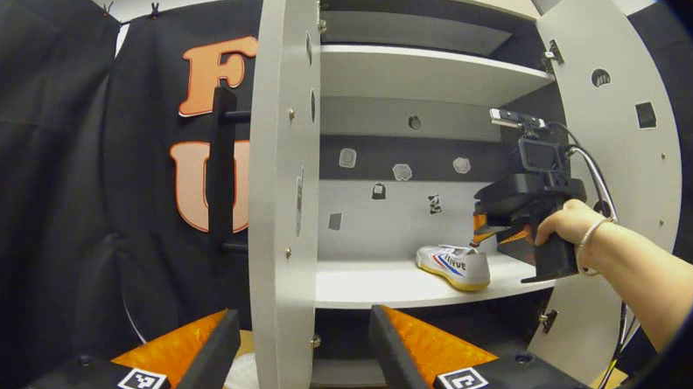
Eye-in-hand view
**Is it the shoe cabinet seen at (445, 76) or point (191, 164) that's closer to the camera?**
Looks like the shoe cabinet seen at (445, 76).

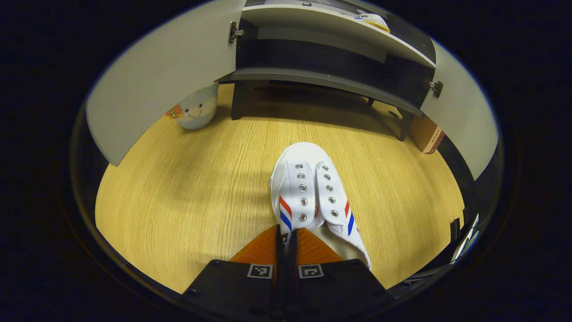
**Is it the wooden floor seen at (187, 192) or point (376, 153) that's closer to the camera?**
Looks like the wooden floor seen at (187, 192).

